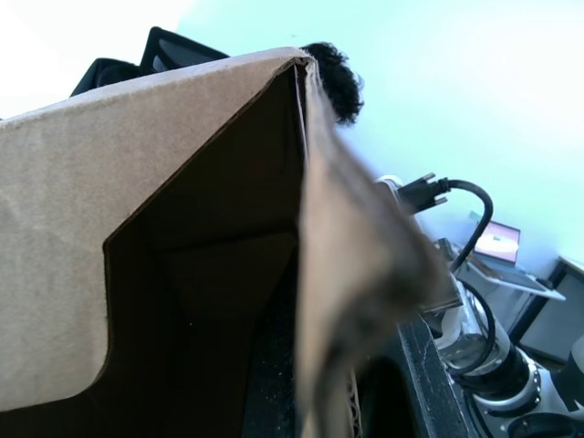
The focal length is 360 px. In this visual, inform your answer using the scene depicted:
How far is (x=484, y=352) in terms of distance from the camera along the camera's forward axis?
12.96 inches

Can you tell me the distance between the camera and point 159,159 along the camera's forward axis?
0.189 feet

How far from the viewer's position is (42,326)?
6.1 centimetres

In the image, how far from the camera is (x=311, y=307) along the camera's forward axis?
0.218 ft

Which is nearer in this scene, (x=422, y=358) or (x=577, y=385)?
(x=422, y=358)

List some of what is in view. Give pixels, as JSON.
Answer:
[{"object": "open box", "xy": [183, 256]}]

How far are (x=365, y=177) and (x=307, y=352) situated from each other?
39 mm

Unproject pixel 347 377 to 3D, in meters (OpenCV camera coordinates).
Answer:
(0.010, 0.028, 0.062)

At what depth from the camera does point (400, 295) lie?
63mm

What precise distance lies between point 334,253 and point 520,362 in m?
0.363

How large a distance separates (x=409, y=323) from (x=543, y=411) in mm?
368

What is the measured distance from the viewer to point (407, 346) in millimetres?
64

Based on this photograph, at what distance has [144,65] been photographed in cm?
90.7

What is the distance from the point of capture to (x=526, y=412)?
12.94 inches

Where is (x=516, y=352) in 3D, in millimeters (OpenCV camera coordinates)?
(215, 129, 338)

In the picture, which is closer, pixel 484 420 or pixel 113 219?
pixel 113 219
